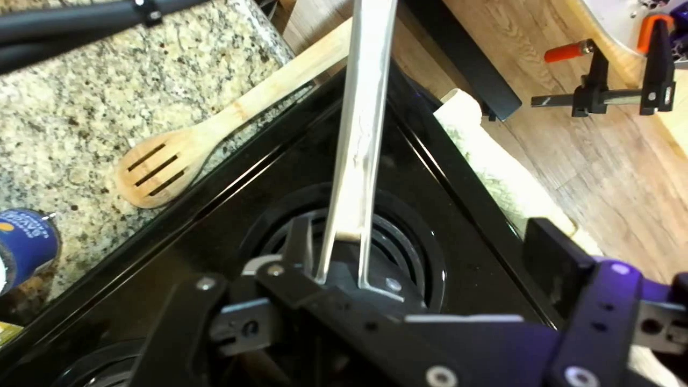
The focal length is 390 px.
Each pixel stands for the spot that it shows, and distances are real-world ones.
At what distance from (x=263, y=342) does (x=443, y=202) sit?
9.68 inches

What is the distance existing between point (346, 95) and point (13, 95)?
334mm

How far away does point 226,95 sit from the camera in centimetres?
36.1

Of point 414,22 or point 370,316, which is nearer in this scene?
point 370,316

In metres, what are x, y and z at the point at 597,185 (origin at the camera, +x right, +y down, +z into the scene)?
(0.835, -0.031, 1.313)

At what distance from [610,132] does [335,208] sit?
1.373 metres

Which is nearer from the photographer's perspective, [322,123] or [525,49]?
[322,123]

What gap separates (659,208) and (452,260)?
138.5 centimetres

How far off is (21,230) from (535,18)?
51.93 inches

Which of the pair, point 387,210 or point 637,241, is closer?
point 387,210

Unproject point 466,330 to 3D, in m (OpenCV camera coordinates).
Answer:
(0.028, 0.032, 0.093)

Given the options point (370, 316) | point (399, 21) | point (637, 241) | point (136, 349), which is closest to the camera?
point (370, 316)

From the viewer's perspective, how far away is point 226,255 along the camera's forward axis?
0.338m

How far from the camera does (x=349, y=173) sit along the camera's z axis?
21.5cm

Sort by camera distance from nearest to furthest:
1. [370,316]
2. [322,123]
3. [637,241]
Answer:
1. [370,316]
2. [322,123]
3. [637,241]

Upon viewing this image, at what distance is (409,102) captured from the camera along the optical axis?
0.309m

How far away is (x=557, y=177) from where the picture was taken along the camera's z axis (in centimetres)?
130.2

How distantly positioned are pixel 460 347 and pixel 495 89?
46.97 inches

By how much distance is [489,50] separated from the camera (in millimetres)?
1197

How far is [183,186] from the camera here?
37.1cm

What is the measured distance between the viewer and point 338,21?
1162 mm

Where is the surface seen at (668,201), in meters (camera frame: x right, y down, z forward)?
(1.088, 0.025, 1.334)

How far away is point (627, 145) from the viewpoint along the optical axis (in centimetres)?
128.5
